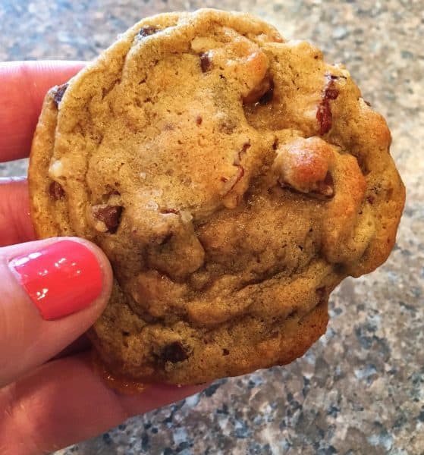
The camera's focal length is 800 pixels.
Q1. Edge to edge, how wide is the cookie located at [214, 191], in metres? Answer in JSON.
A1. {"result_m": 0.073}

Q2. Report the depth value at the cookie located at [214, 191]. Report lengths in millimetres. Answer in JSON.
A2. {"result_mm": 154}

